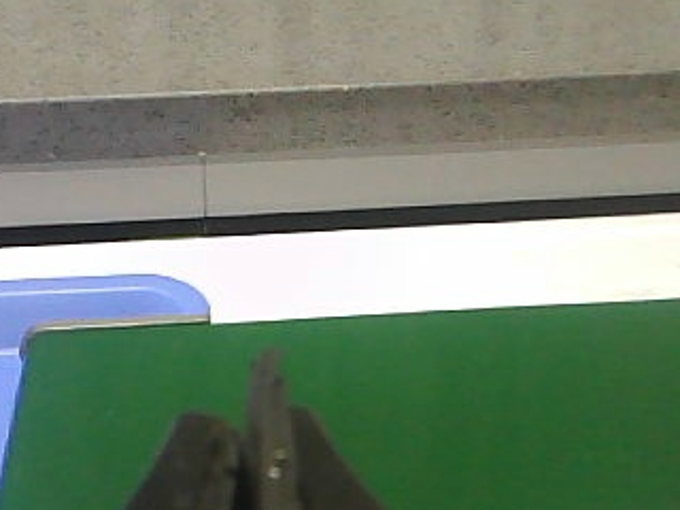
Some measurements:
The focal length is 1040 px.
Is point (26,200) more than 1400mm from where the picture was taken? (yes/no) no
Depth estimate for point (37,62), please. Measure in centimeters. roughly 59.8cm
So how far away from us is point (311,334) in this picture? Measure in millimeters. roughly 434mm
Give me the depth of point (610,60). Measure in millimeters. roughly 602mm
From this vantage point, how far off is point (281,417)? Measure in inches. roughly 4.4in
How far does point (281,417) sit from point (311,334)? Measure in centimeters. roughly 32.4cm
